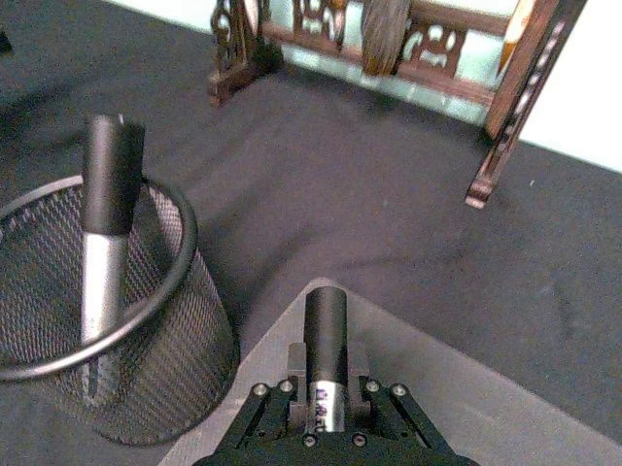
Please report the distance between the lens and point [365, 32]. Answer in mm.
256 mm
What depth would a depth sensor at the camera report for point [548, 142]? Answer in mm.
313 mm
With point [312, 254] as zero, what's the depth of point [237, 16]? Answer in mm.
82 mm
